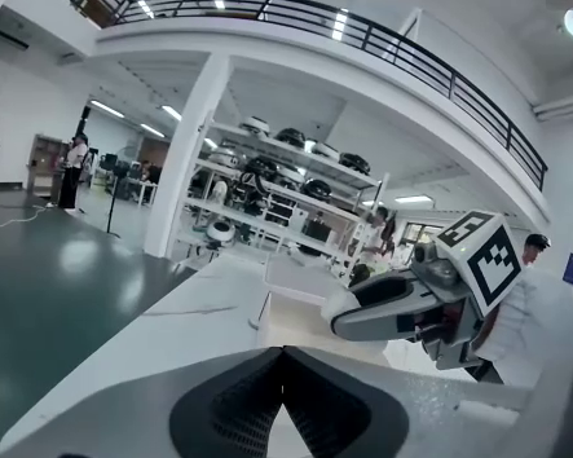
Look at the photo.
the white marble table near 162,335 / point 458,202 distance	5.33 m.
which nearer point 250,109 or point 201,203	Point 201,203.
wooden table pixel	Wooden table not visible.
